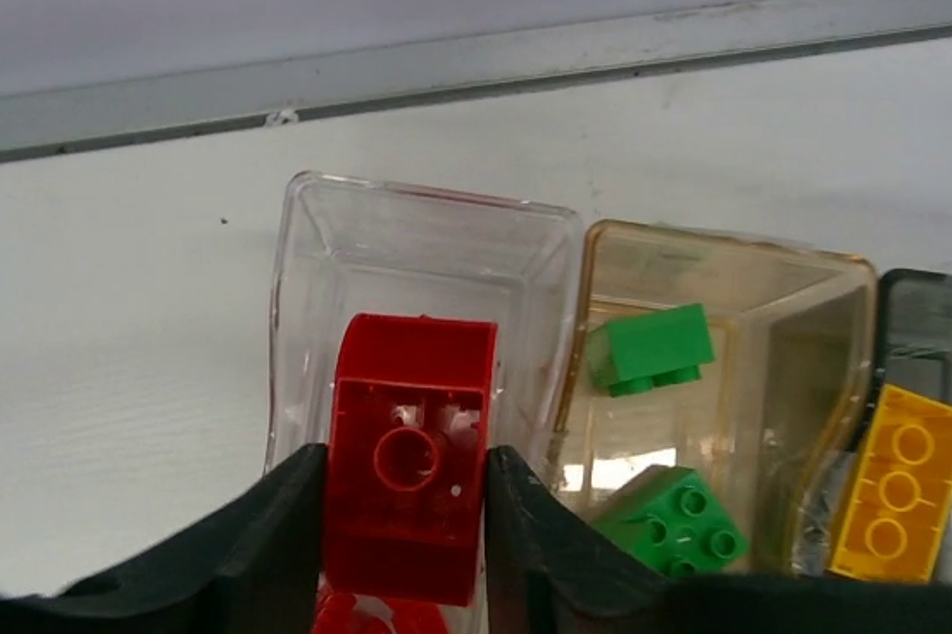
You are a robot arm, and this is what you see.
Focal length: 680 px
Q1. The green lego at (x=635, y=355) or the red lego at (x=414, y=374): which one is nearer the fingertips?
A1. red lego

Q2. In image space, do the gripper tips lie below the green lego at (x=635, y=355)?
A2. yes

